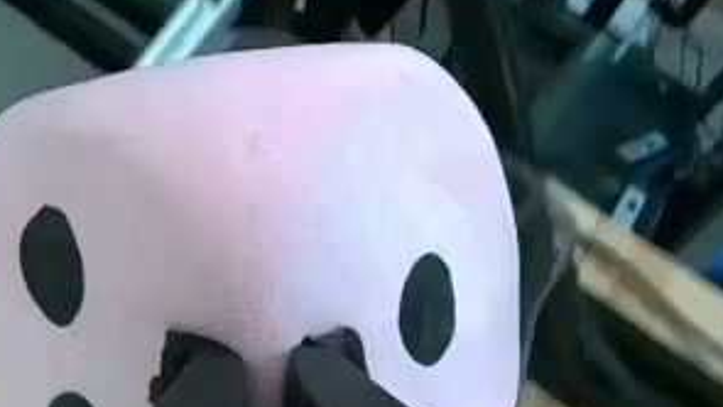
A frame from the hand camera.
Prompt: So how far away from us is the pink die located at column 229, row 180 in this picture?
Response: about 3.9 in

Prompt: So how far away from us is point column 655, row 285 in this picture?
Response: about 20.8 in

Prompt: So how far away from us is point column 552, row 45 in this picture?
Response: about 97.1 in

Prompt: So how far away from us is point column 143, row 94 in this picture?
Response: about 4.4 in

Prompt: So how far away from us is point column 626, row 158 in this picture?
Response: about 84.4 in

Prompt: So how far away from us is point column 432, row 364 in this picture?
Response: about 5.1 in

